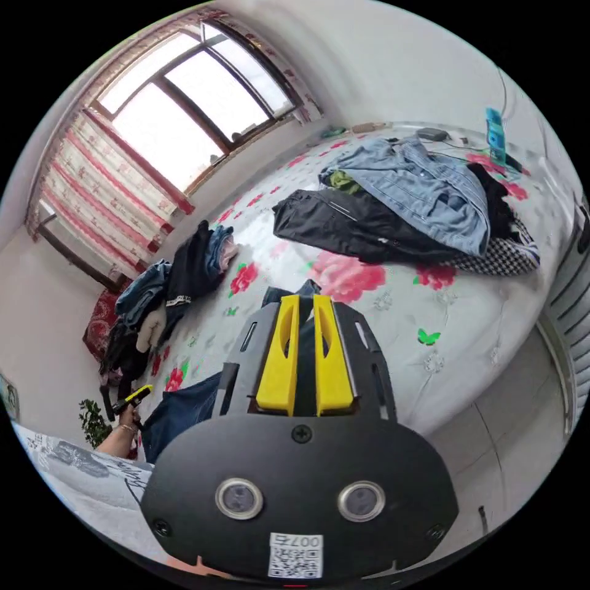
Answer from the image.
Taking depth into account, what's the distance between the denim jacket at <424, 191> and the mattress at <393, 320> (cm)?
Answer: 28.4
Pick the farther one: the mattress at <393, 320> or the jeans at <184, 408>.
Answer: jeans
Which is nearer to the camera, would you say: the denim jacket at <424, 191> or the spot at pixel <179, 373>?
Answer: denim jacket at <424, 191>
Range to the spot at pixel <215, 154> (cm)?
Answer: 117.8
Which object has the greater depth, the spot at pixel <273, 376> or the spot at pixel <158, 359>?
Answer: spot at pixel <158, 359>
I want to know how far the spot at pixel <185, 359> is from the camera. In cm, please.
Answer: 52.8
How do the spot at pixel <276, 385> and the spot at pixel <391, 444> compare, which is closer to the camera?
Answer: spot at pixel <391, 444>
